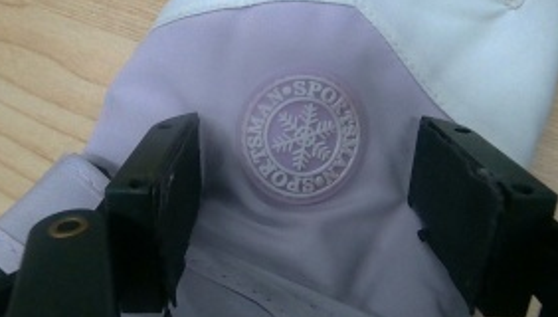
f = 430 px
Q: Give the pixel coordinates of a round snowflake badge. (Use "N/A" if it's out of view.)
A: (301,137)
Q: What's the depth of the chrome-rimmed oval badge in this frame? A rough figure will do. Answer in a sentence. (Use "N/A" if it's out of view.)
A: N/A
